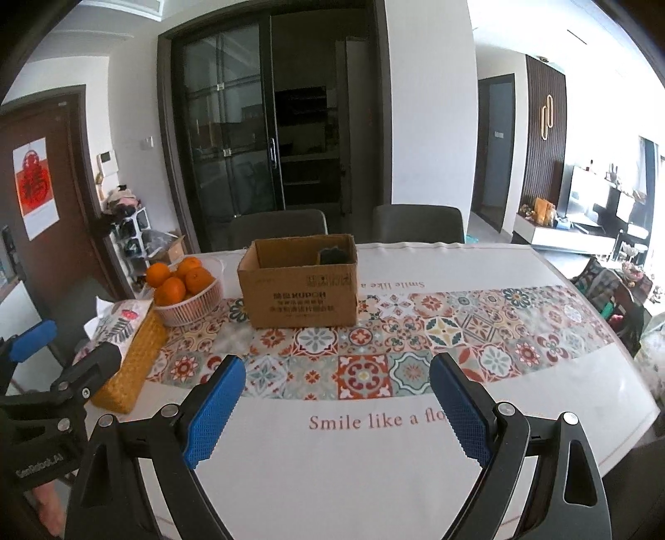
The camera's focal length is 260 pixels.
**Question:** Give me the direct distance from the surface at 479,310 to the surface at 419,443.
**Answer:** 376 mm

**Question:** Which one's nearer, the surface at 419,443 or the surface at 417,358?
**Answer:** The surface at 419,443

**Question:** So how much further back is the surface at 159,252 than the surface at 479,310, then?
**Answer:** 1008 mm

**Question:** Based on this photo, what's the distance between the surface at 316,107 and the surface at 417,358?
**Answer:** 3384 mm

**Question:** Please report how much more distance separates the camera from the surface at 316,107 than from the surface at 518,278.
**Answer:** 2076 mm

